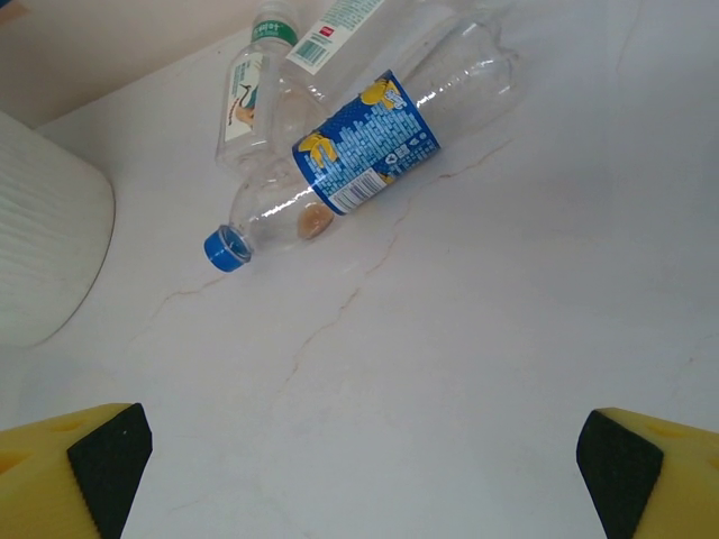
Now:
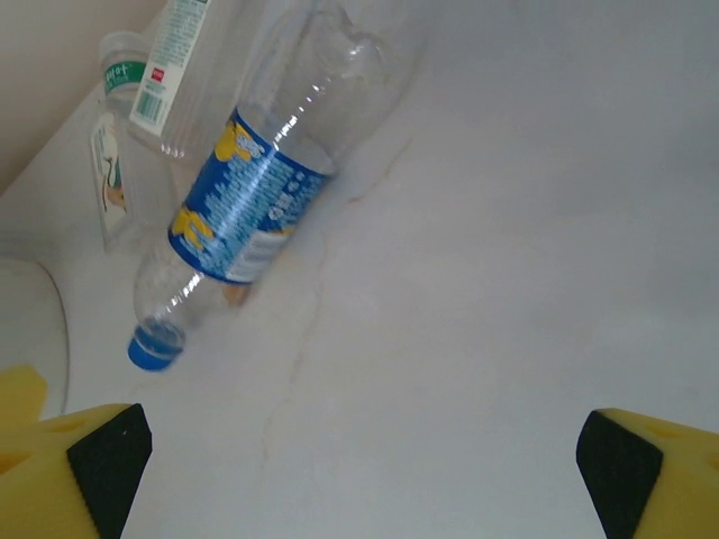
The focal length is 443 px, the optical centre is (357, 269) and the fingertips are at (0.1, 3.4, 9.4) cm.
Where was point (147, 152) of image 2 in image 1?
[292, 87]
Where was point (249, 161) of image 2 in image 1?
[391, 110]
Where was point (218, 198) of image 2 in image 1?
[353, 131]
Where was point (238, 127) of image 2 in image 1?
[390, 83]
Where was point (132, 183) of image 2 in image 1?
[265, 108]
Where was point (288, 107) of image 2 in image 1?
[432, 83]
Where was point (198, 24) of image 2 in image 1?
[375, 5]
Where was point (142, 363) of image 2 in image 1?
[215, 259]
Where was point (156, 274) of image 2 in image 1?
[269, 180]
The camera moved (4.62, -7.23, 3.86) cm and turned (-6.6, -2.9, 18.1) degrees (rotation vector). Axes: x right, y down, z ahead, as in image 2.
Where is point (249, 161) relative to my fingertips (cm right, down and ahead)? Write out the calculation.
In image 1: (391, 110)
Lens distortion: small
With the camera's turn undone = (391, 110) rotated by (6.6, 2.9, -18.1) degrees = (353, 43)
Disparity in y = 43 − 161 = -118 px
Pixels from centre = 43 − 269 = -226 px
Depth = (focal length × move down − pixels from centre × move ahead) / disparity = (443 × (-7.23) − (-226) × 3.86) / (-118) = (-3202.89 − (-872.36)) / (-118) = -2330.53 / (-118) = 19.8 cm
Right of the camera = (x − centre x) × depth / focal length = (249 − 357) × 19.8 / 443 = -4.8 cm
Down from the camera = (y − centre y) × depth / focal length = (161 − 269) × 19.8 / 443 = -4.8 cm
Offset = (right, down, depth) − fingertips = (-4.8, -4.8, 19.8) − (0.1, 3.4, 9.4) = (-4.9, -8.2, 10.4) cm
Would the fingertips close on that exact spot? no
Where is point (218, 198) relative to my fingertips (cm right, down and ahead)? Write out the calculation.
In image 1: (353, 131)
Lens distortion: small
With the camera's turn undone = (353, 131) rotated by (6.6, 2.9, -18.1) degrees = (323, 79)
Disparity in y = 79 − 198 = -119 px
Pixels from centre = 79 − 269 = -190 px
Depth = (focal length × move down − pixels from centre × move ahead) / disparity = (443 × (-7.23) − (-190) × 3.86) / (-119) = (-3202.89 − (-733.4)) / (-119) = -2469.49 / (-119) = 20.8 cm
Right of the camera = (x − centre x) × depth / focal length = (218 − 357) × 20.8 / 443 = -6.5 cm
Down from the camera = (y − centre y) × depth / focal length = (198 − 269) × 20.8 / 443 = -3.3 cm
Offset = (right, down, depth) − fingertips = (-6.5, -3.3, 20.8) − (0.1, 3.4, 9.4) = (-6.6, -6.7, 11.4) cm
Would the fingertips close on that exact spot? no
